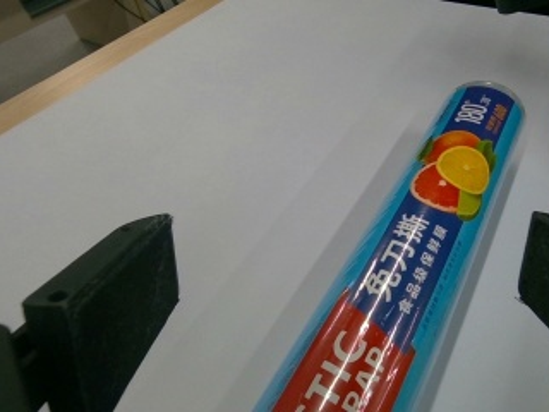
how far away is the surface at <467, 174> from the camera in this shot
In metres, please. Around 0.193 metres
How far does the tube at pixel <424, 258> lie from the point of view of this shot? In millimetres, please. Around 167 millimetres
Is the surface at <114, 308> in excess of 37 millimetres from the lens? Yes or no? Yes
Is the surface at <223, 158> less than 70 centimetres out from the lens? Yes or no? Yes
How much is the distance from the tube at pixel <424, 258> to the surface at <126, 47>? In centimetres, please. Around 45.9 centimetres
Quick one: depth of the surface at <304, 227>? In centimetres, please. Around 25.8 centimetres
